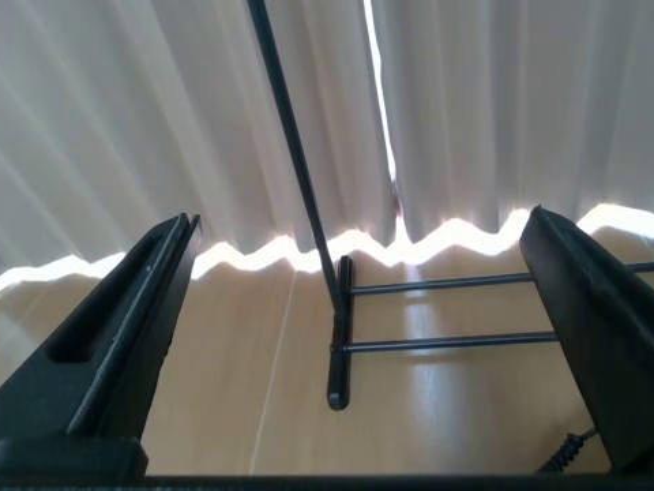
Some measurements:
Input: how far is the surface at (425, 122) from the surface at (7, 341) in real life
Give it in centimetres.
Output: Approx. 128.5 cm.
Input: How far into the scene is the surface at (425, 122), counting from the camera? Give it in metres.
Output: Approx. 0.968 m.
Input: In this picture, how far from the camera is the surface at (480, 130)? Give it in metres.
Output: Approx. 0.949 m.
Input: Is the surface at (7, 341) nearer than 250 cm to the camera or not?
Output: Yes.
